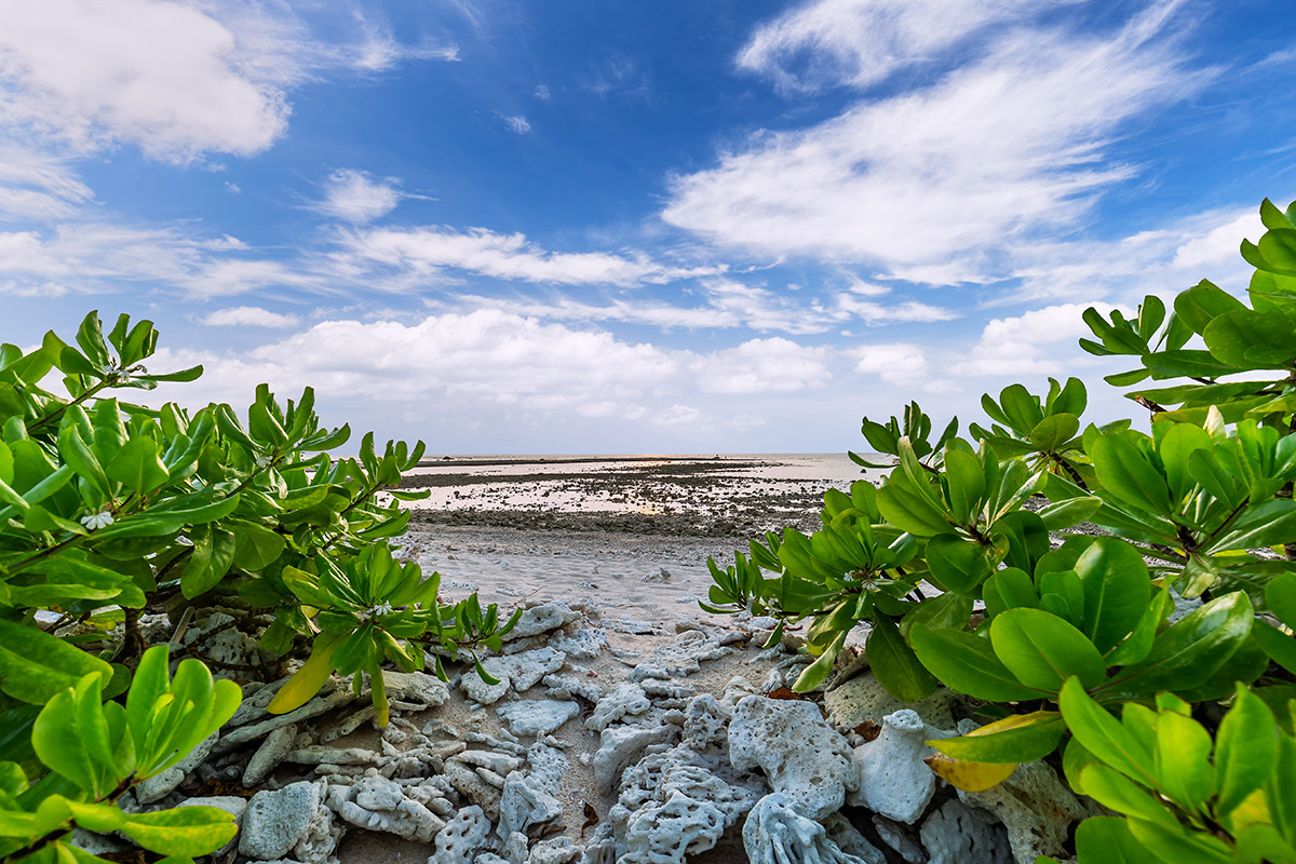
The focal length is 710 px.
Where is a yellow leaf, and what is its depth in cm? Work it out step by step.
Location: (968, 772)
Opposite edges: (927, 766), (1007, 778)
Span in the image = √((1007 − 927)² + (778 − 766)²) = 81 px
True span ≈ 9.5 cm
Distance from the camera = focal length × true span ÷ span in the image = 710 × 9.5 ÷ 81 = 83.3 cm
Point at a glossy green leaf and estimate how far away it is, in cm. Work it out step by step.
Location: (1192, 647)
Opposite edges: (1122, 688), (1250, 606)
Span in the image = √((1250 − 1122)² + (688 − 606)²) = 152 px
True span ≈ 13.6 cm
Distance from the camera = focal length × true span ÷ span in the image = 710 × 13.6 ÷ 152 = 63.5 cm
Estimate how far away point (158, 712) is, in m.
0.568
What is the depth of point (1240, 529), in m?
0.772
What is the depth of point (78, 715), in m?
0.541
